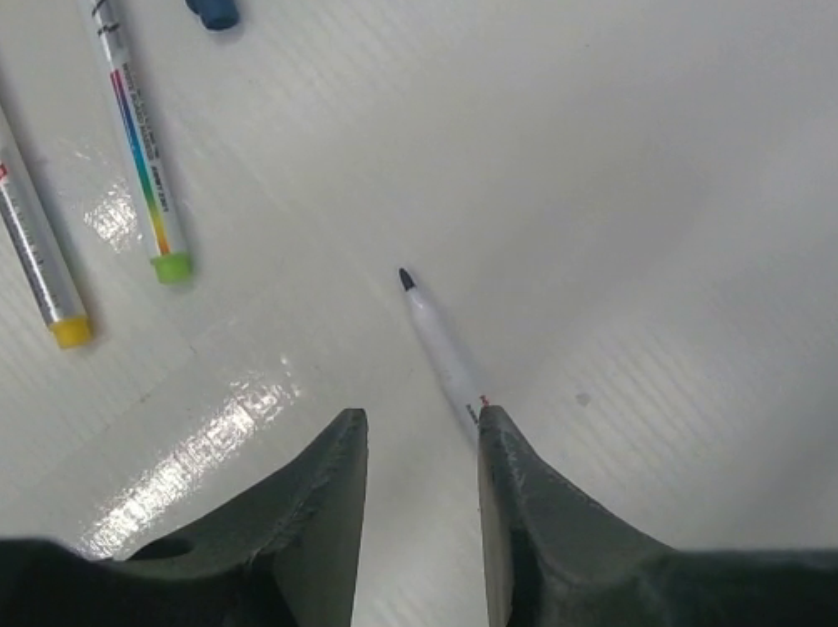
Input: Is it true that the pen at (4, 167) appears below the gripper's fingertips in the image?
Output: No.
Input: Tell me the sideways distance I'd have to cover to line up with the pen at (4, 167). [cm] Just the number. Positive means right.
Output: -12.1
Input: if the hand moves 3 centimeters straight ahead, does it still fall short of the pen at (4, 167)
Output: Yes.
